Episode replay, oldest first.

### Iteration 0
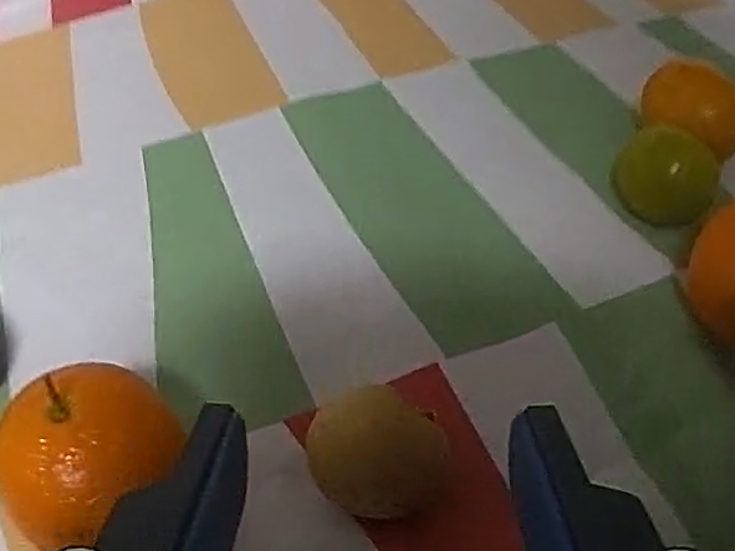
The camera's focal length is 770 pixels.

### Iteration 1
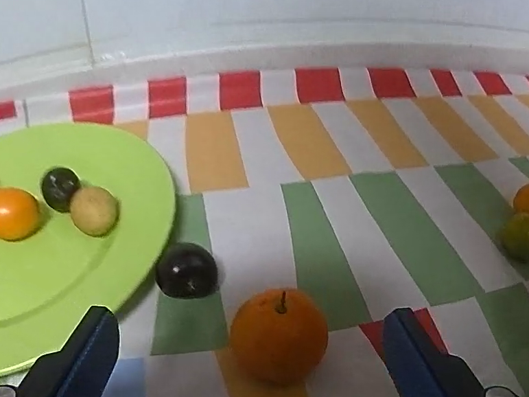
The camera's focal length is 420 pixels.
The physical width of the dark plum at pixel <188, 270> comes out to 3.0cm.
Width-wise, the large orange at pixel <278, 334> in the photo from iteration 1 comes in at 4.0cm.
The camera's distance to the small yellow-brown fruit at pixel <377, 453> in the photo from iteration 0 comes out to 13.7cm.
